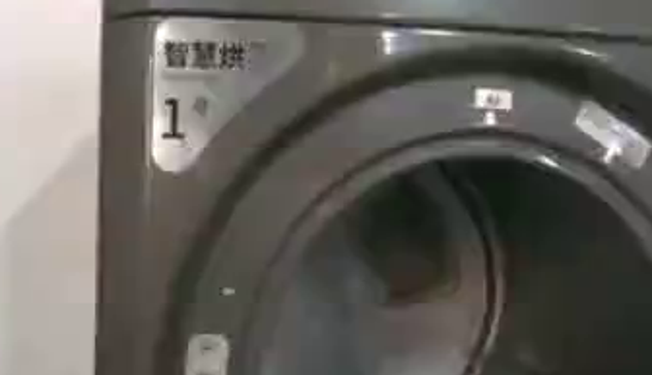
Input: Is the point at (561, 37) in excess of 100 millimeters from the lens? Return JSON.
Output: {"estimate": true}
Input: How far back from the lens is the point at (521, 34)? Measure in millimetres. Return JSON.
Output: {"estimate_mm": 218}
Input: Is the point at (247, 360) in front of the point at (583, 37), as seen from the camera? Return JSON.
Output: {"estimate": true}
